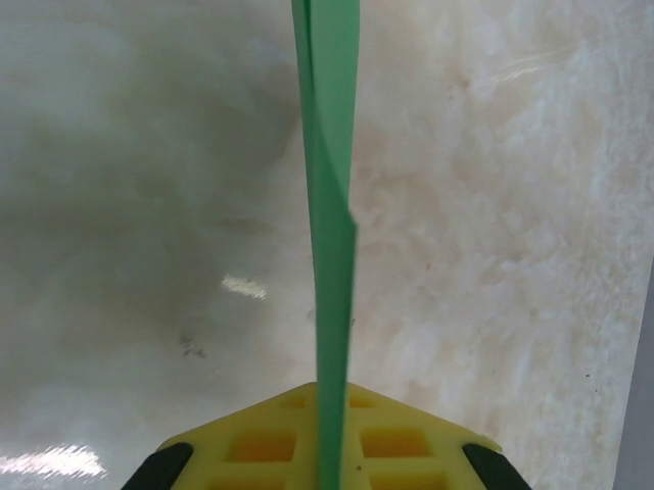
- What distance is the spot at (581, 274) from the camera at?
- 35.0 cm
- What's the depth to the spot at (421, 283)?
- 21.5 cm
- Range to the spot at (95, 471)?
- 12.4 cm
